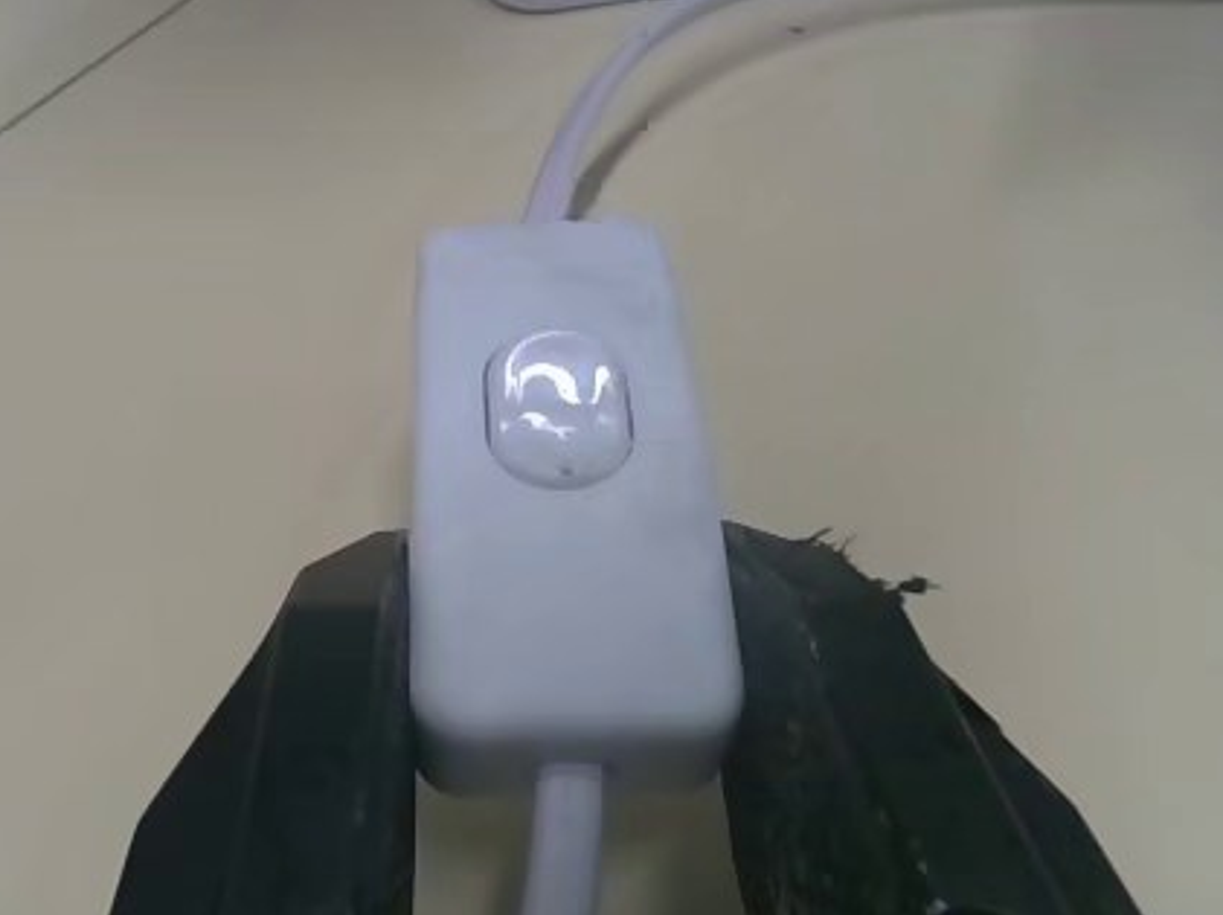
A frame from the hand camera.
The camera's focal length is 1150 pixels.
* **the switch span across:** 22 mm.
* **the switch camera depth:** 85 mm.
